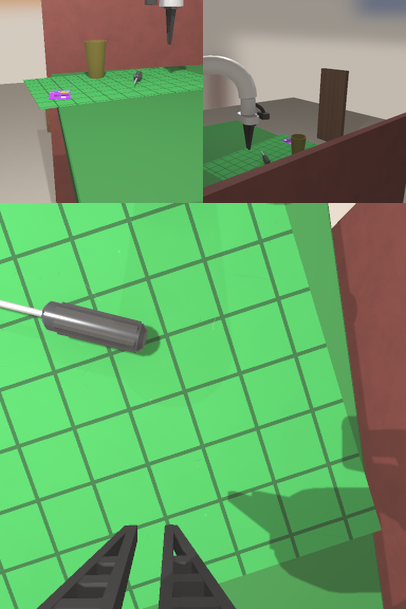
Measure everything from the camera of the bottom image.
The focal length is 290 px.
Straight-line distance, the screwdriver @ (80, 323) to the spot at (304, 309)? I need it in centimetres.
approximately 16.1 centimetres
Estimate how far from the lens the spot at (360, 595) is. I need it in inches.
approximately 9.4 inches
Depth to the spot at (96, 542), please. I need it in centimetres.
approximately 21.4 centimetres
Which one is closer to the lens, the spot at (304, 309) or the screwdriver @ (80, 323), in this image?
the screwdriver @ (80, 323)
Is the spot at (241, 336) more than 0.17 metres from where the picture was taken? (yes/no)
yes
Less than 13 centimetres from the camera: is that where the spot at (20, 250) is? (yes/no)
no
